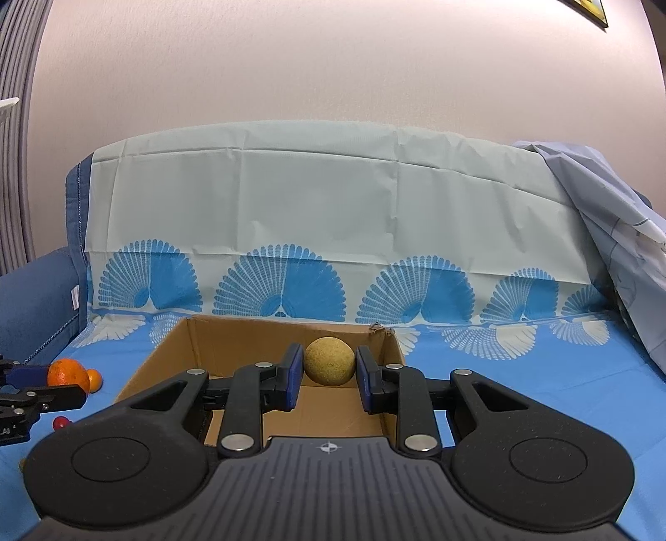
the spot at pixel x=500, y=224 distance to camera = 648mm
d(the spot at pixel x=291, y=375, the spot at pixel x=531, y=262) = 766mm
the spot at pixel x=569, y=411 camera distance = 367mm
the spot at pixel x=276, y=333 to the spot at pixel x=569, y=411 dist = 495mm
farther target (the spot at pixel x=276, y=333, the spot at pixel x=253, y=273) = The spot at pixel x=253, y=273
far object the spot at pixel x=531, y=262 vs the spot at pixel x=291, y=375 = The spot at pixel x=531, y=262
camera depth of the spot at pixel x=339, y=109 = 701mm
